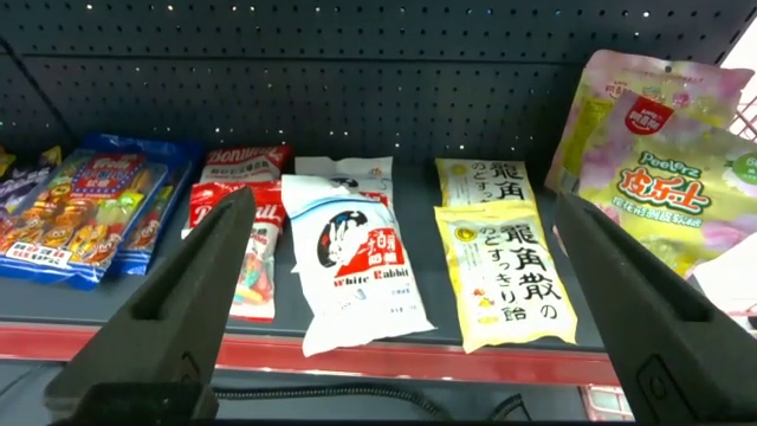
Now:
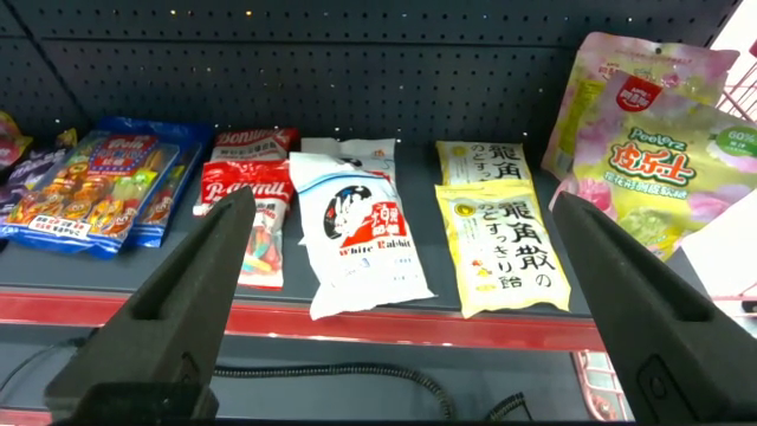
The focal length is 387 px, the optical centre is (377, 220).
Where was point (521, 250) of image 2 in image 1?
[524, 278]
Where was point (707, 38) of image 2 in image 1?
[719, 55]
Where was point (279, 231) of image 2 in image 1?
[271, 257]
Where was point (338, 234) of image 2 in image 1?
[333, 263]
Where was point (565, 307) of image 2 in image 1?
[572, 339]
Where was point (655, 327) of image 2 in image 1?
on the gripper
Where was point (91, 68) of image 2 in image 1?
[75, 84]
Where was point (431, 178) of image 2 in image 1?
[430, 198]
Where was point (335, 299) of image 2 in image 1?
[330, 333]
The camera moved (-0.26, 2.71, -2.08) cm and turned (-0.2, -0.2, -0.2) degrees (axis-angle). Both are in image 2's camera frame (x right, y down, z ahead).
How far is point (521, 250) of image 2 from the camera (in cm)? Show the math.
Same point in image 1: (524, 278)
Lens distortion: small
Corrected for the turn = (524, 278) rotated by (0.2, 0.2, 0.2) degrees = (525, 277)
Disparity in y = 277 - 250 = 27 px
Pixels from centre = 277 - 220 = 57 px
Depth = (focal length * move down - pixels from centre * move ahead) / disparity = (387 * 2.71 - 57 * (-2.08)) / 27 = (1048.77 - (-118.56)) / 27 = 1167.33 / 27 = 43.2 cm
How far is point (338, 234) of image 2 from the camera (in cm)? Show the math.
Same point in image 1: (333, 263)
Lens distortion: small
Corrected for the turn = (333, 263) rotated by (0.2, 0.2, 0.2) degrees = (334, 261)
Disparity in y = 261 - 234 = 27 px
Pixels from centre = 261 - 220 = 41 px
Depth = (focal length * move down - pixels from centre * move ahead) / disparity = (387 * 2.71 - 41 * (-2.08)) / 27 = (1048.77 - (-85.28)) / 27 = 1134.05 / 27 = 42.0 cm
